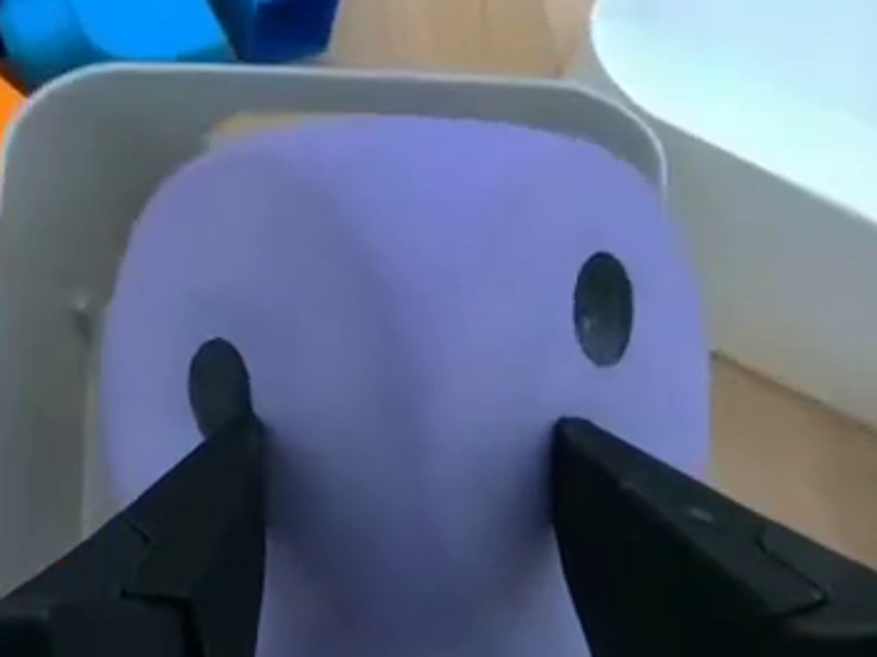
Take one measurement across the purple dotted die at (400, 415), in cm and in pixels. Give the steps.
True span ~ 9.2 cm
Opposite edges: (101, 415), (708, 415)
Apparent span = 708 - 101 = 607 px
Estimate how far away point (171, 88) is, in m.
0.156
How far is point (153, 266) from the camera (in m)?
0.116
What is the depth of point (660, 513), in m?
0.076
